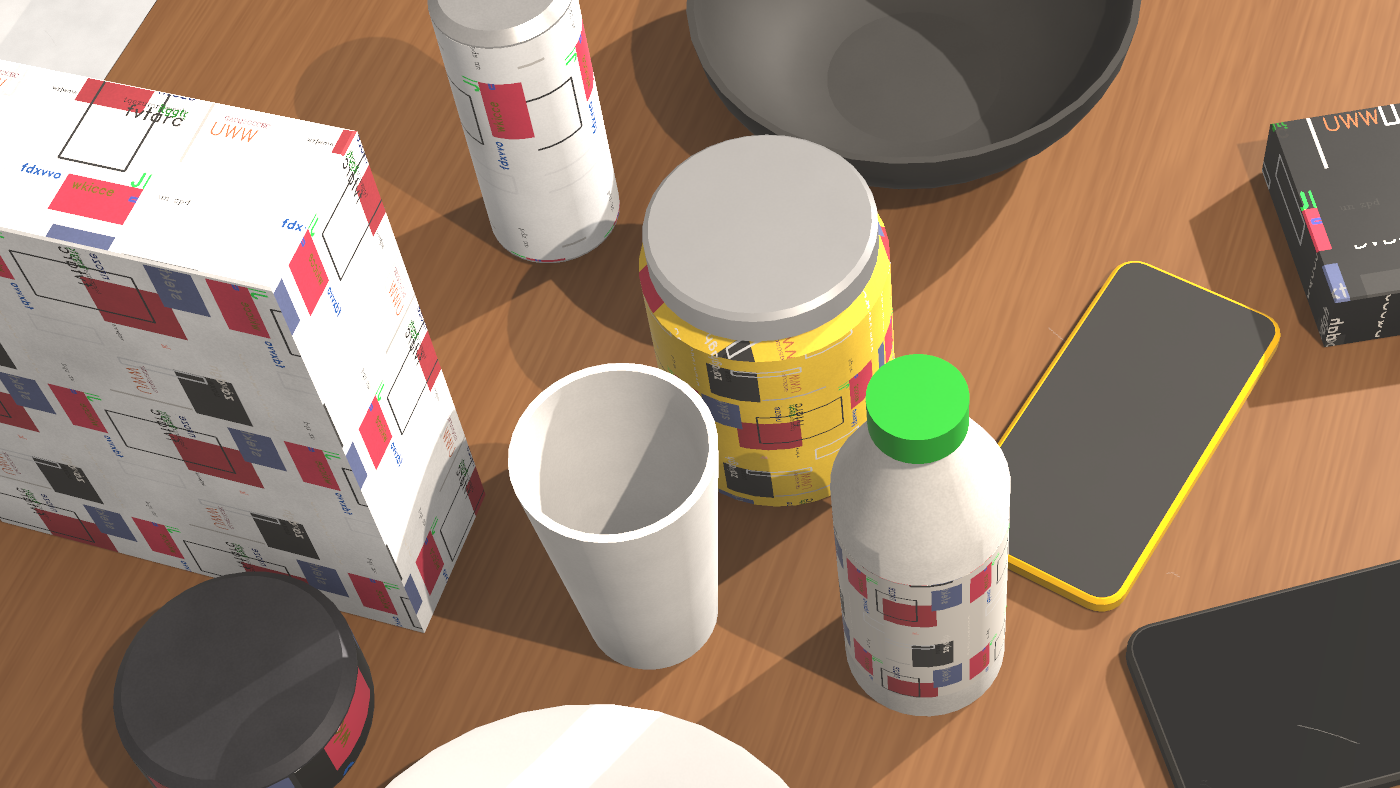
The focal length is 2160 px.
Query: More than 40 cm between the camera and the box near (218, 348)? (yes/no)
Result: Yes.
Query: what is distance of the spot at pixel (821, 443) to the camera
(in centimeters)
Result: Around 76 cm.
Query: Tell me the distance from the camera to the phone near (1126, 429). (in centimeters)
Result: I'd say 79 cm.
